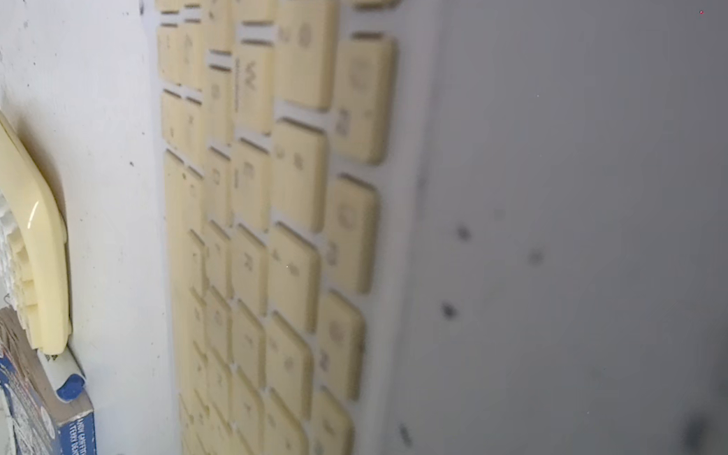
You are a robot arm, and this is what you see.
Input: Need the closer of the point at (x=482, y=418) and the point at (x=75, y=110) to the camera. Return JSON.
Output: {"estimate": "point at (x=482, y=418)"}
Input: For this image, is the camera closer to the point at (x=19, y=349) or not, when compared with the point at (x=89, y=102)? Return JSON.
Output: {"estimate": false}
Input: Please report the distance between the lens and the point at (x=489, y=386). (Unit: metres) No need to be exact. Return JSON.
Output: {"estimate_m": 0.09}
